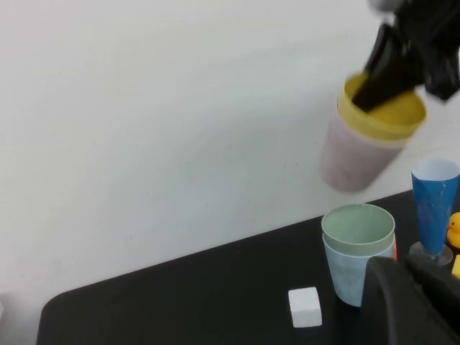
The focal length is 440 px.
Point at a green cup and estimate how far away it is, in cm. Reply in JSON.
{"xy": [359, 228], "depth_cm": 53.9}
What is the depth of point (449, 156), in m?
0.75
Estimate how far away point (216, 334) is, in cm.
52.6
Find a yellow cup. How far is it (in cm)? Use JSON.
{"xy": [388, 114], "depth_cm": 37.5}
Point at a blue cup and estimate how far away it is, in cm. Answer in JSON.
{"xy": [346, 276], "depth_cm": 49.9}
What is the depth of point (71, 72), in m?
0.52
